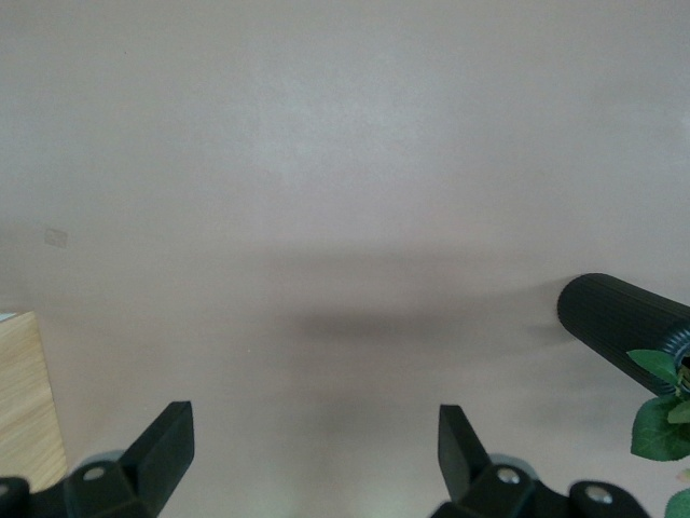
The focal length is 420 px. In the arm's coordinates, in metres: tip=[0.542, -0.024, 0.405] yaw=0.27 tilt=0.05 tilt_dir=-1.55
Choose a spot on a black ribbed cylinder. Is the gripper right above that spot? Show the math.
Black ribbed cylinder: pixel (609, 313)
Spot straight below the gripper: (340, 255)
Gap right in the image: about 0.307 m
Gap up in the image: about -0.055 m
Image right, in the arm's axes = (cos(yaw), sin(yaw)) = (cos(0.27), sin(0.27)) = (0.964, 0.267)
Image up, in the arm's axes = (-sin(yaw), cos(yaw)) = (-0.267, 0.964)
Move = gap right * image right + gap up * image up = 0.307 * (0.964, 0.267) + (-0.055) * (-0.267, 0.964) = (0.311, 0.029) m
Goal = tip + move = (0.542, -0.024) + (0.311, 0.029) = (0.853, 0.005) m
Distance to move = sqrt(0.311^2 + 0.029^2) = 0.312 m
Lined up (within 0.02 m)? 0.312 >= 0.02, so no
